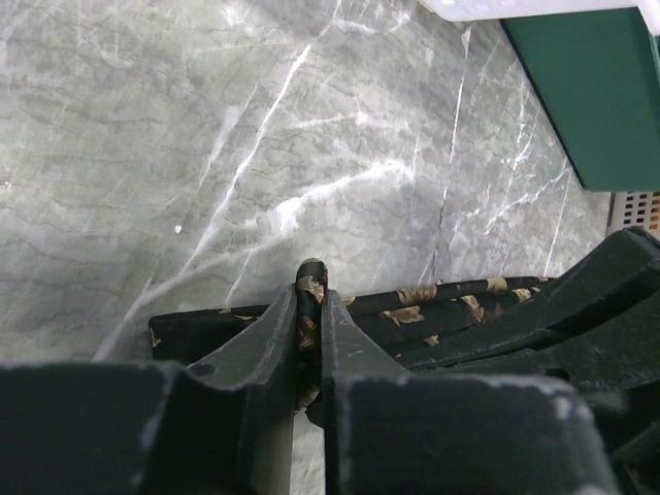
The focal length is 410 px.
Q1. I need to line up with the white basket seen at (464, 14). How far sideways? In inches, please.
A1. 3.1 in to the right

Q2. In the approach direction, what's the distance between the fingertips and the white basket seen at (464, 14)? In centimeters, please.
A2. 15.8 cm

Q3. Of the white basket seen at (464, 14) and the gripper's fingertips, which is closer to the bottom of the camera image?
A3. the gripper's fingertips

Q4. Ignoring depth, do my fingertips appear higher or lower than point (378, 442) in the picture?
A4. higher

